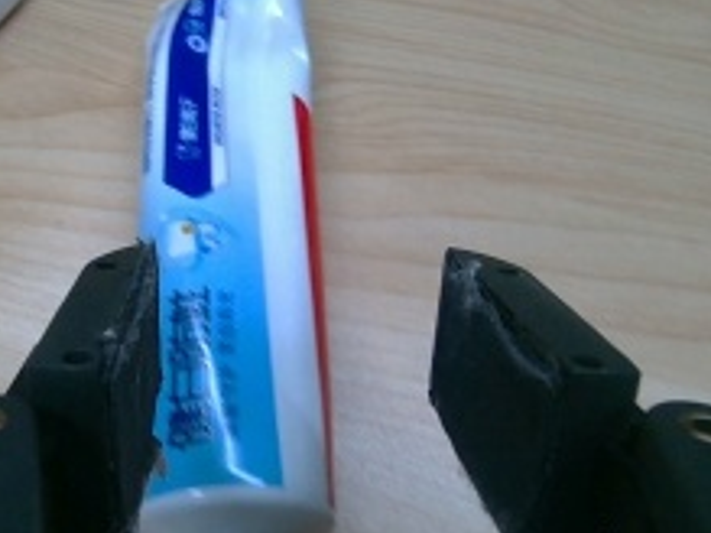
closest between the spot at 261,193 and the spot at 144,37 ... spot at 261,193
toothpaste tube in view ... Yes.
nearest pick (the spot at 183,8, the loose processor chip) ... Not in frame.
